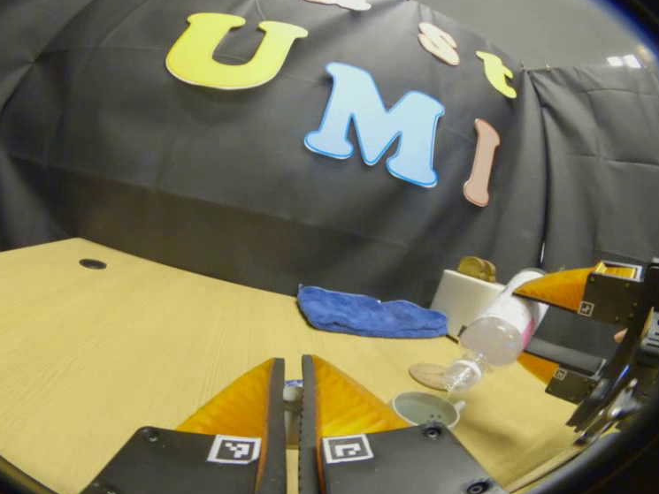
Depth to the point at (x=401, y=391), please.
=> 315 mm.
Which is further off, the point at (x=118, y=292) or the point at (x=433, y=401)?
=> The point at (x=118, y=292).
closer to camera: the point at (x=304, y=177) or the point at (x=192, y=278)?
=> The point at (x=192, y=278).
camera to the point at (x=130, y=87) distance pls
=> 473 mm.
The point at (x=130, y=87) from the point at (x=118, y=292), distance?
=> 586 mm.
camera to the point at (x=129, y=50) distance pls
=> 444 mm.
